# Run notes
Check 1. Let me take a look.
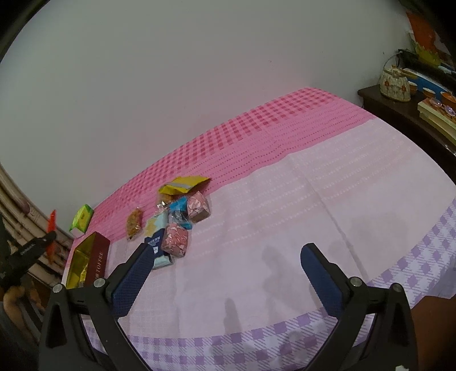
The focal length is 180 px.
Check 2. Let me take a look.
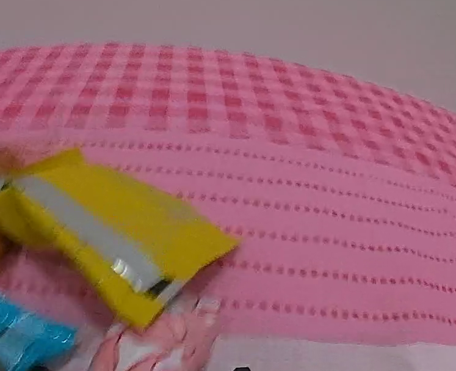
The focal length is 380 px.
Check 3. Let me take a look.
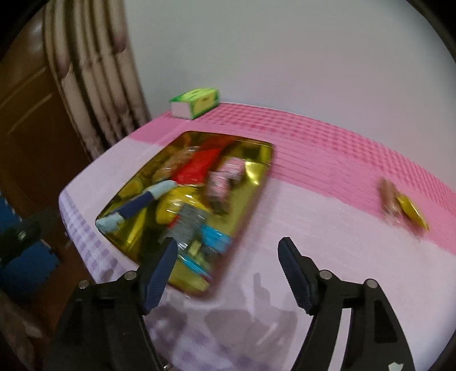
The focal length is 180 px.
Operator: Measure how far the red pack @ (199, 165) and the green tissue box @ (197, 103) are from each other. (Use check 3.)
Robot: Roughly 11.4 in
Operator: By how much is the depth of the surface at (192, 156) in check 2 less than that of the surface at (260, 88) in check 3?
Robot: 9.9 in
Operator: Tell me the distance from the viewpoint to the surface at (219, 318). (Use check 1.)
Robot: Roughly 6.9 in
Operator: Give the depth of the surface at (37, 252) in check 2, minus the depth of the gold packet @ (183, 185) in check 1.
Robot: -7.7 in
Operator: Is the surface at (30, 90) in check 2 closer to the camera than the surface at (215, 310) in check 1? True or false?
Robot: False
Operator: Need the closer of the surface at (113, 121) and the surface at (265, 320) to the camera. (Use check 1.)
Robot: The surface at (265, 320)
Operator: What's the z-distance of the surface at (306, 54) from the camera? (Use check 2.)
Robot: Roughly 14.3 in
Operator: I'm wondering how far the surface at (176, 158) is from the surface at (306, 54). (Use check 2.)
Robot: Roughly 8.8 in
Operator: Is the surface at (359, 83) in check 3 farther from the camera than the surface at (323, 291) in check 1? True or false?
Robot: True
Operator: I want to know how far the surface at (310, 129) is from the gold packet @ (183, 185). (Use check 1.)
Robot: Roughly 11.1 in
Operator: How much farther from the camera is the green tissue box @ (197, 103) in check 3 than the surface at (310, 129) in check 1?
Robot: 5.4 in
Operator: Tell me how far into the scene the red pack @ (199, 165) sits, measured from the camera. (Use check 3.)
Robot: Roughly 10.8 in
